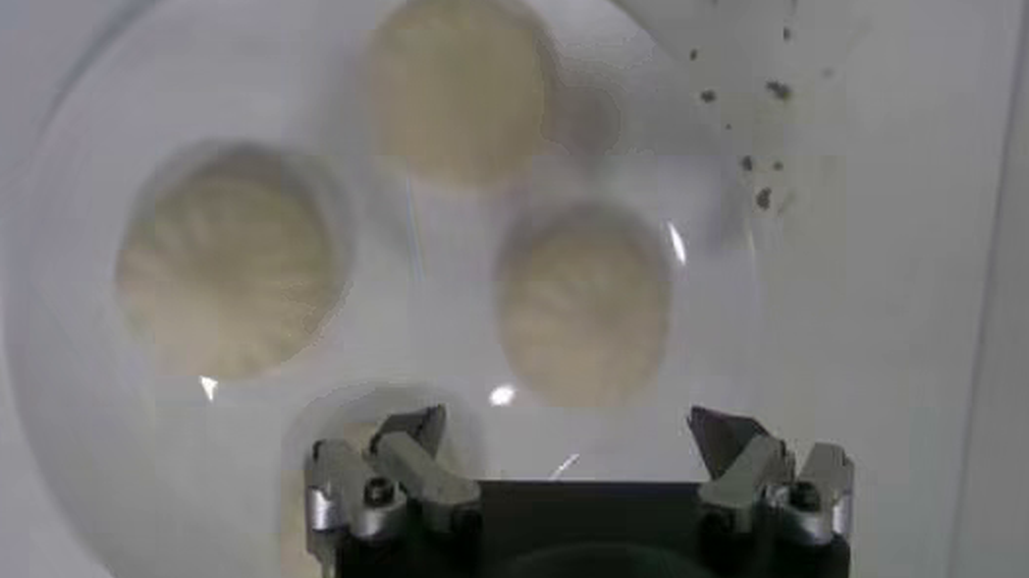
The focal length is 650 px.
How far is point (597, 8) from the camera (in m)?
0.281
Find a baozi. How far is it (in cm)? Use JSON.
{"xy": [582, 297], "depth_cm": 31.3}
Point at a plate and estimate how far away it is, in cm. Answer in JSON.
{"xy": [103, 455], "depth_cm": 26.9}
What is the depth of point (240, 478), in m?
0.286
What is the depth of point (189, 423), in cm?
27.9
